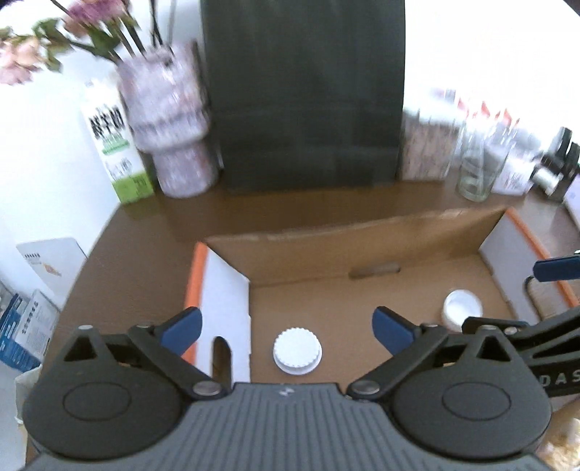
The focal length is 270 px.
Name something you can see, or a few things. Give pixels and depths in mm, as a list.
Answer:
- black bag (305, 91): 306 mm
- brown table (138, 232): 367 mm
- white cap (297, 350): 209 mm
- cardboard box (326, 239): 244 mm

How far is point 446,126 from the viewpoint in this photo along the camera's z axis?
31.8cm

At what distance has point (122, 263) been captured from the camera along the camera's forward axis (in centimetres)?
32.3

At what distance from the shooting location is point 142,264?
31.9 centimetres

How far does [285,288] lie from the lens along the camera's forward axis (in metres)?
0.272

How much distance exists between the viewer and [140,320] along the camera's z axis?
25.9 centimetres

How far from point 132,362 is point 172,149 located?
0.348 m

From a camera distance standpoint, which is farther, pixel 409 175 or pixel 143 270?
pixel 409 175

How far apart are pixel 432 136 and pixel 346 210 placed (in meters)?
0.174

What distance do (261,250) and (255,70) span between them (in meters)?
0.227

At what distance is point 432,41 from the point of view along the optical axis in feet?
1.021

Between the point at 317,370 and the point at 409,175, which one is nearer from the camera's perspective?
the point at 317,370

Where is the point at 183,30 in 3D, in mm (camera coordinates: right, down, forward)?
(-161, -330, 302)

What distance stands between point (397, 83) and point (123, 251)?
438mm

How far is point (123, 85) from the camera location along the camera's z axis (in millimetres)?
288

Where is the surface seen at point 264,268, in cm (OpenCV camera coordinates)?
(-2.2, 2.5, 26.0)

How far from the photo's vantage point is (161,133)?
0.327m

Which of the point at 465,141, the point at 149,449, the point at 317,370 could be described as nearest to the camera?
the point at 149,449
